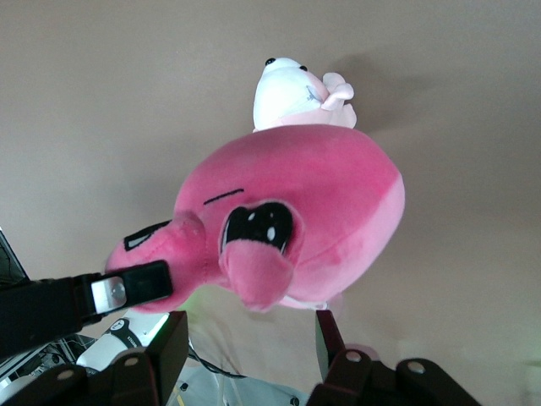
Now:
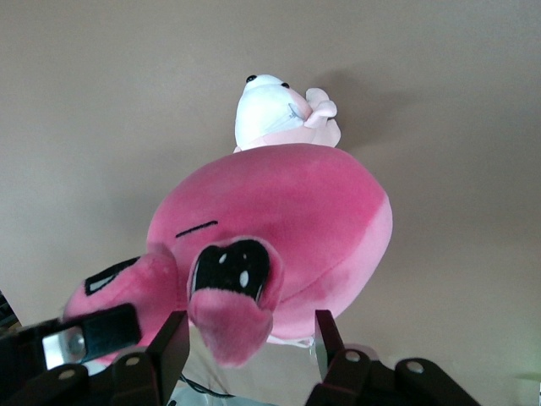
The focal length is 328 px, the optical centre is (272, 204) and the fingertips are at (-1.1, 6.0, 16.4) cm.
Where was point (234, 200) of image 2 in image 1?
[259, 170]
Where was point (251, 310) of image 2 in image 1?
[277, 259]
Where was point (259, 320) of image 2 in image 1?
[284, 268]
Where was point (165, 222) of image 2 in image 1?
[193, 191]
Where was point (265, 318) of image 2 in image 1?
[289, 268]
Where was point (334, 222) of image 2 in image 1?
[351, 194]
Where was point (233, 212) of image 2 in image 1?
[259, 181]
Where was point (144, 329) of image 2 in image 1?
[175, 283]
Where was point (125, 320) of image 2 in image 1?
[159, 274]
